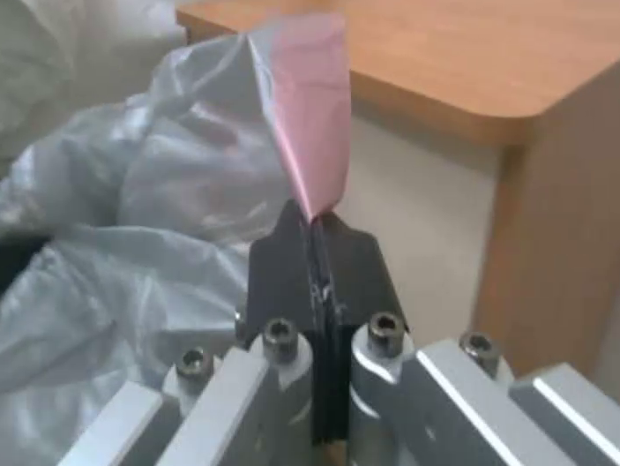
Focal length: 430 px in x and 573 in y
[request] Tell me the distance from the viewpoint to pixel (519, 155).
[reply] The depth is 23.9 cm.
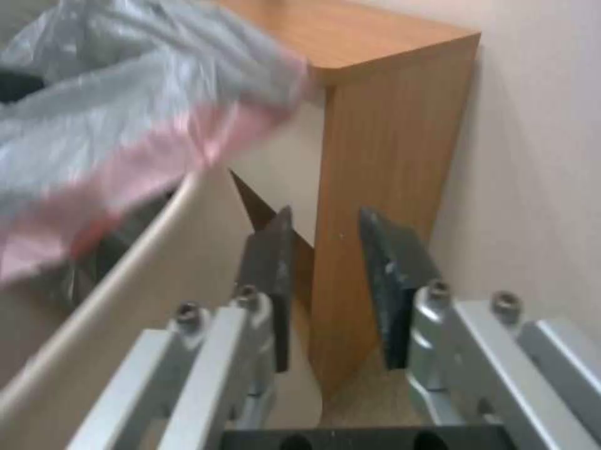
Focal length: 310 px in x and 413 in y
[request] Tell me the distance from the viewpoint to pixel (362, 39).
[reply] The depth is 36.5 cm.
